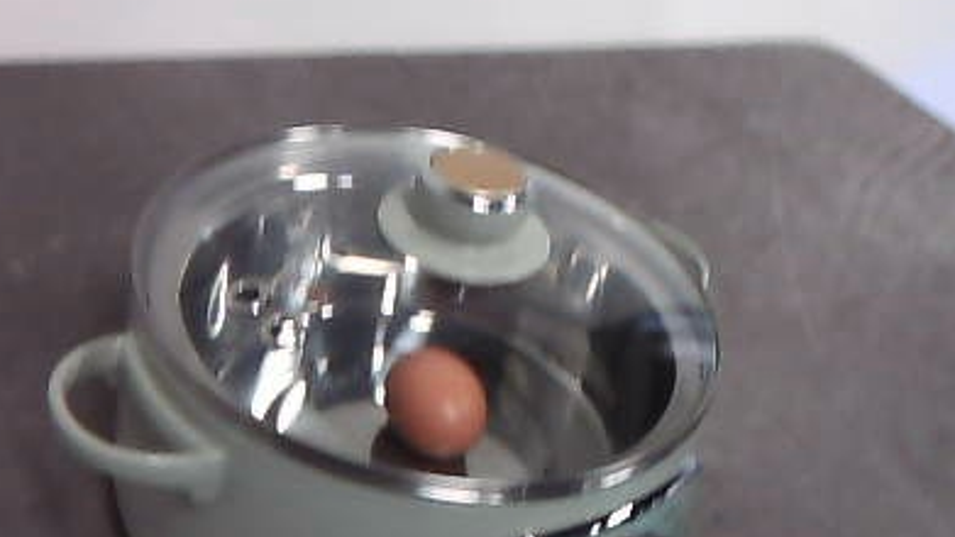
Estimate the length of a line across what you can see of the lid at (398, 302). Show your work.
Real span ≈ 23.4 cm
Endpoints: (137, 232), (710, 386)
Apparent span = √((710 - 137)² + (386 - 232)²) = 593 px
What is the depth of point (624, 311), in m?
0.528
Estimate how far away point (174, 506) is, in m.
0.405
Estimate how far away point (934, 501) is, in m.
0.656
